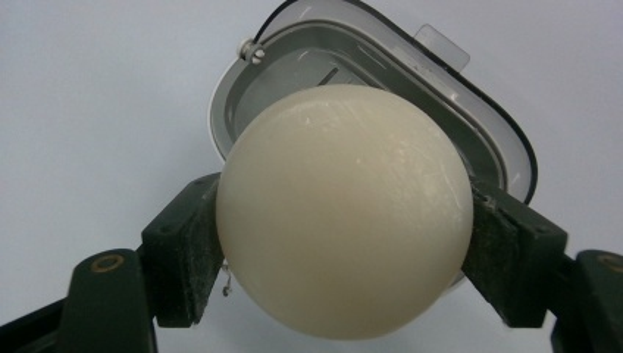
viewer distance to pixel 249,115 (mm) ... 139
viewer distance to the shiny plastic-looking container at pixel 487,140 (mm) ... 133
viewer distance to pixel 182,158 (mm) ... 188
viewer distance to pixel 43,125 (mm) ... 202
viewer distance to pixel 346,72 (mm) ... 144
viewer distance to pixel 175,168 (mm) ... 188
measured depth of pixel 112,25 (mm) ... 199
